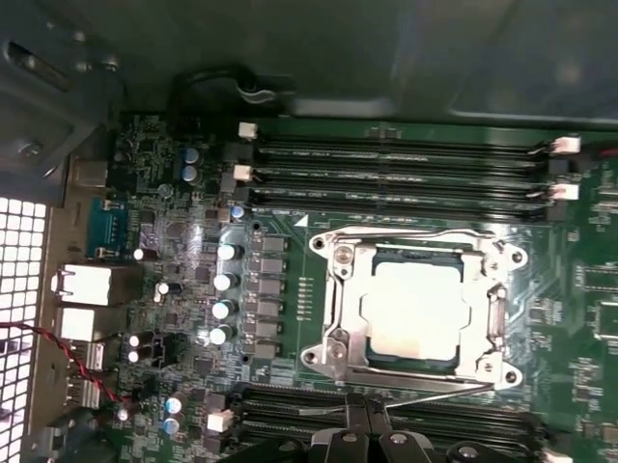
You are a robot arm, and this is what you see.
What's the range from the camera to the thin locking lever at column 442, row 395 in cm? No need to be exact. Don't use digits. eighteen centimetres
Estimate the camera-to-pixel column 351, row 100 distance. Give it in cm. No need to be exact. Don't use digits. eighteen centimetres
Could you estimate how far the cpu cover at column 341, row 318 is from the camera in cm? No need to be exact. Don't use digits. eighteen centimetres
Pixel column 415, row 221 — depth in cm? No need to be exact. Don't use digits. eighteen centimetres
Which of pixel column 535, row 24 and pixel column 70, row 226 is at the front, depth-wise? pixel column 535, row 24
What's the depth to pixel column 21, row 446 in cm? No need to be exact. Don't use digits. sixteen centimetres
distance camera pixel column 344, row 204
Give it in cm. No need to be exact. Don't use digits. nineteen centimetres
